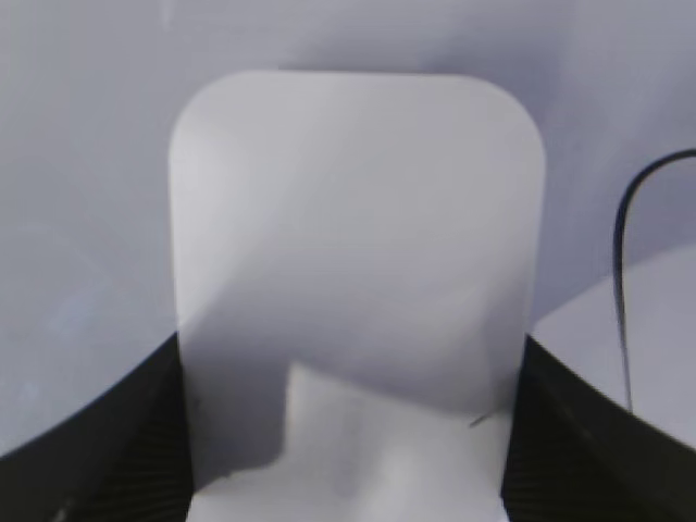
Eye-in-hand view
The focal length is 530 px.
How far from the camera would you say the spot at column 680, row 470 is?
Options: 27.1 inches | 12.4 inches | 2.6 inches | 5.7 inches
2.6 inches
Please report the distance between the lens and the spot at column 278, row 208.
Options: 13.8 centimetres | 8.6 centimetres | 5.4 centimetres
8.6 centimetres
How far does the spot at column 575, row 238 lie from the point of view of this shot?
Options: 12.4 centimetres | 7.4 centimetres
12.4 centimetres
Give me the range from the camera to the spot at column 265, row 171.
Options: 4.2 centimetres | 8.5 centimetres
8.5 centimetres
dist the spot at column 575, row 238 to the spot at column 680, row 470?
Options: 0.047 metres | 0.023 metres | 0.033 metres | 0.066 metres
0.066 metres
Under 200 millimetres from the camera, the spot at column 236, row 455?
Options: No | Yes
Yes
